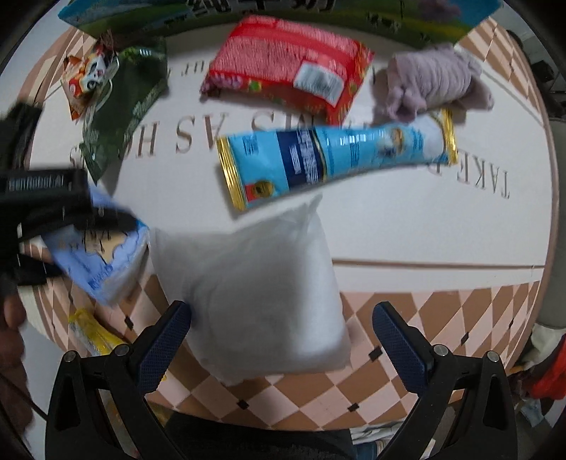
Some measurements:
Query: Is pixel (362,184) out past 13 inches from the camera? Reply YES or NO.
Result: NO
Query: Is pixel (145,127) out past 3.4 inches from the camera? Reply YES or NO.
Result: YES
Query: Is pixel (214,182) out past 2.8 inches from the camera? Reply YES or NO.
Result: YES
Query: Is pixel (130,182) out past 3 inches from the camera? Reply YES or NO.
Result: YES
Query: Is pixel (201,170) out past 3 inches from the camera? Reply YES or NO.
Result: YES
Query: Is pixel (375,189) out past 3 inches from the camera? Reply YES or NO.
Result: YES
